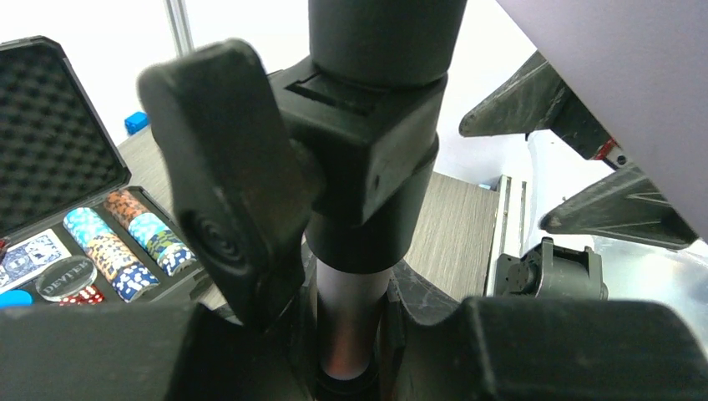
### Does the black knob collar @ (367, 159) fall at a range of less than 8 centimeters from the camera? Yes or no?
Yes

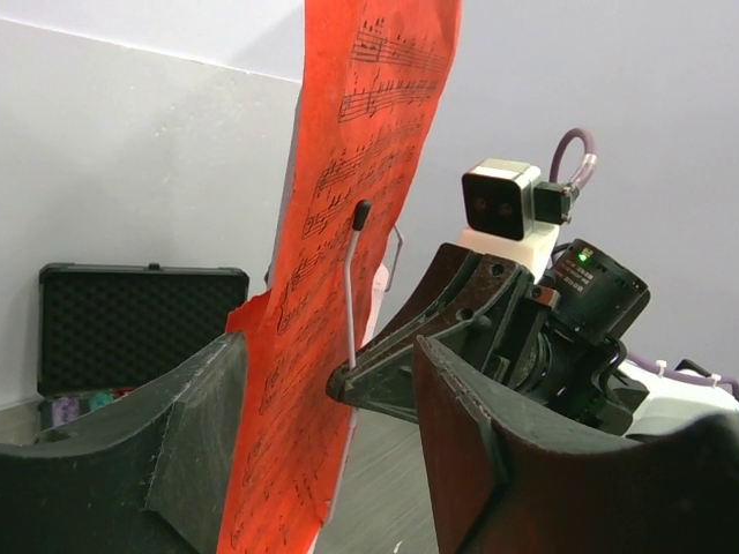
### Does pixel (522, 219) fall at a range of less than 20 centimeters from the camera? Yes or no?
No

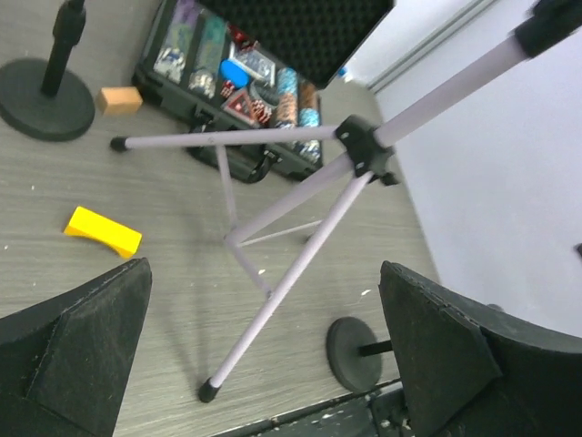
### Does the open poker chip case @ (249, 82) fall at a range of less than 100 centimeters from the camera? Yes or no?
Yes

